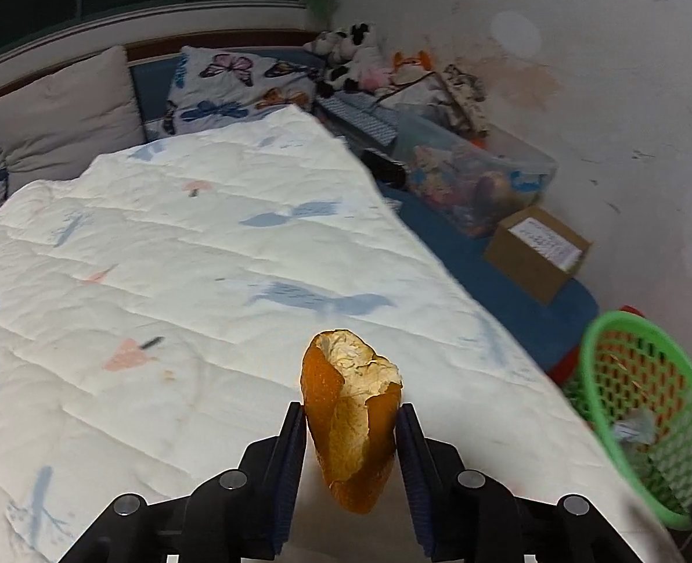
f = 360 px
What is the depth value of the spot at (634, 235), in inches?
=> 27.6 in.
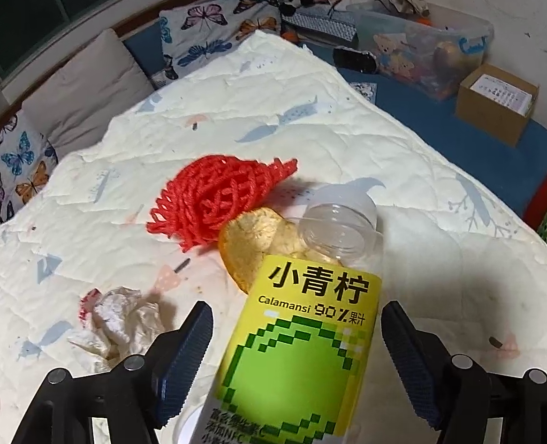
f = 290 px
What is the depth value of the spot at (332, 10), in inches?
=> 38.0 in.
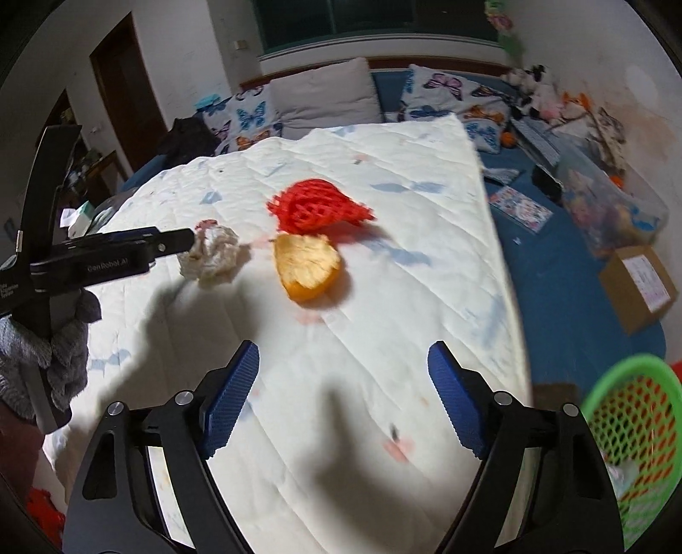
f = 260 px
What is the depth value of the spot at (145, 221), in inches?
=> 15.2 in.
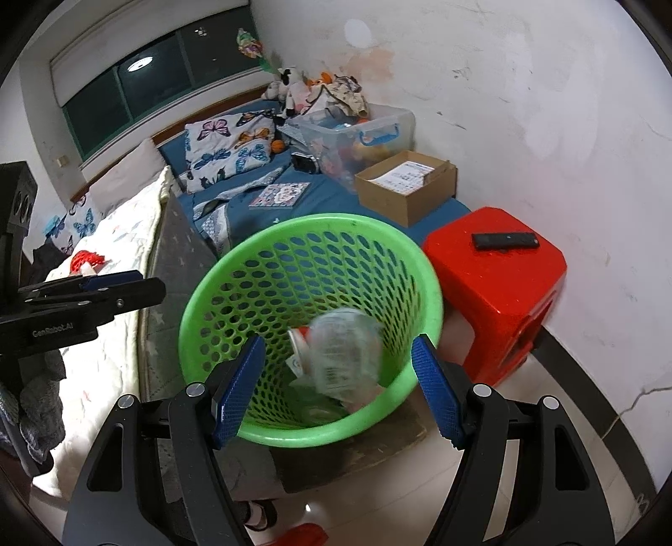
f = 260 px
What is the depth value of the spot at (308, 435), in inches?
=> 6.0 in.
